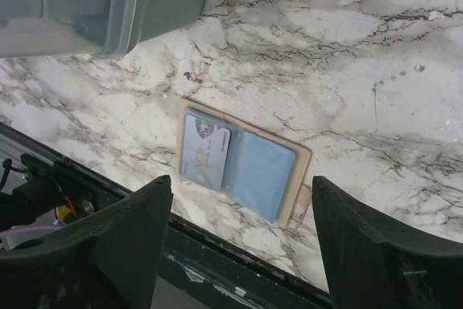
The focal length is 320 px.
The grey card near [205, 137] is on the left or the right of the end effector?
left
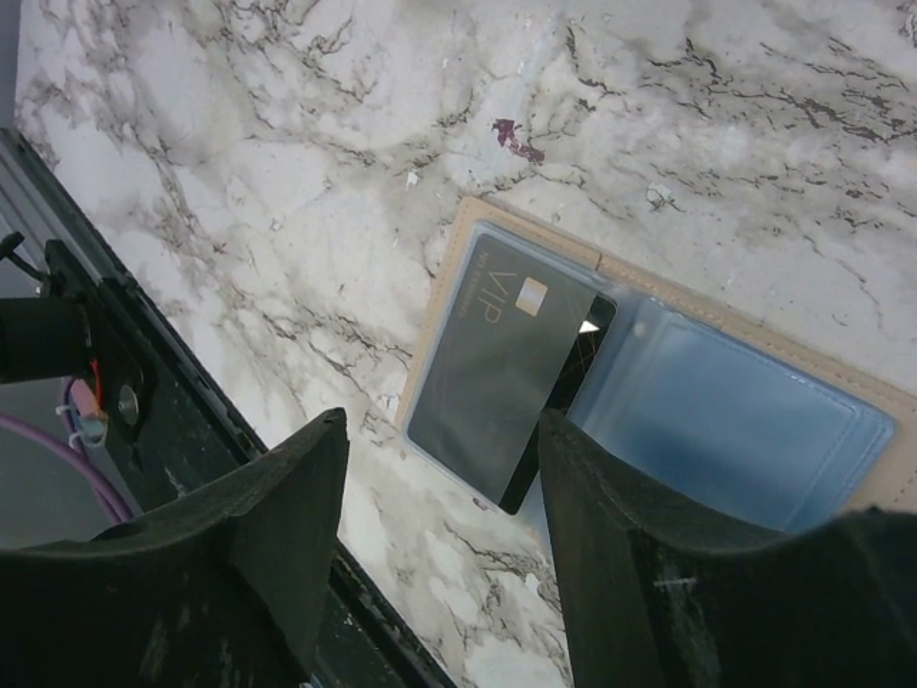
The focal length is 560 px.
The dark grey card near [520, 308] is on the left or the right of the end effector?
right
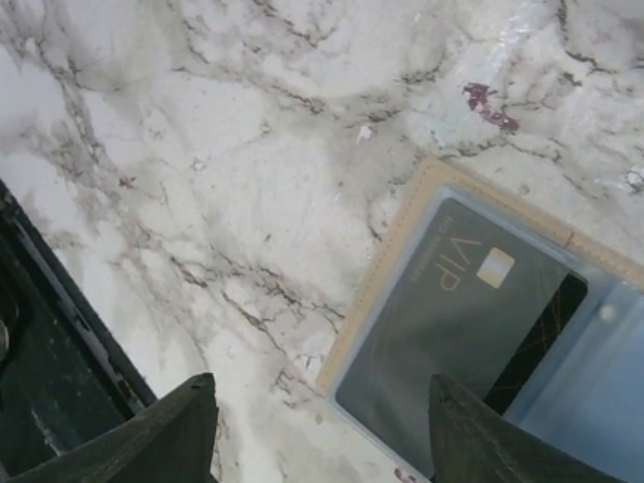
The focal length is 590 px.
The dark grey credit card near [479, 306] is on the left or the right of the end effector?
right
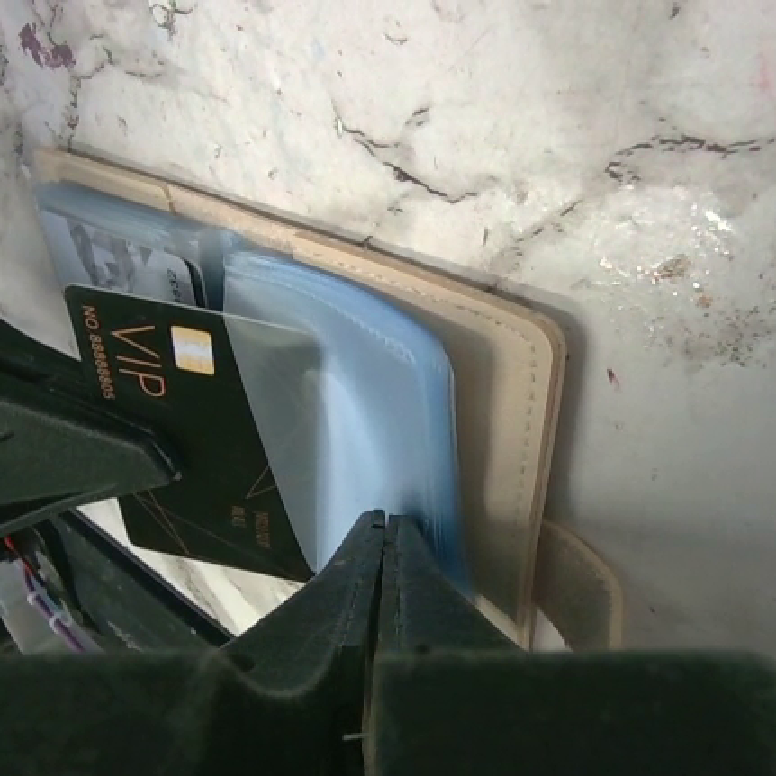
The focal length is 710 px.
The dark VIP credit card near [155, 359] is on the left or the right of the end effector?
left
